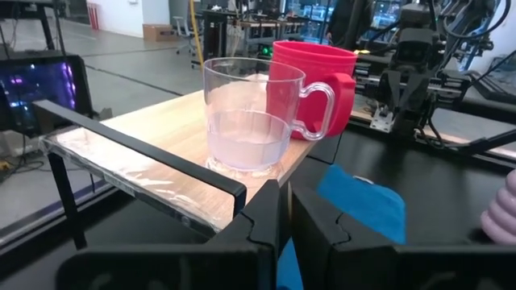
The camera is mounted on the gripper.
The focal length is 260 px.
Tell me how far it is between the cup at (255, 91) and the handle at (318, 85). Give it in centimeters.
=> About 5.2 centimeters, straight-line.
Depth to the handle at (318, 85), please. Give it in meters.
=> Maybe 0.188 meters.
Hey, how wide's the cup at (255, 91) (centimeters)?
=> Maybe 9.1 centimeters.
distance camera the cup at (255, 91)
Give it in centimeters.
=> Depth: 16.3 centimeters.
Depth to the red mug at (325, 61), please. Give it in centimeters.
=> The depth is 23.1 centimeters.
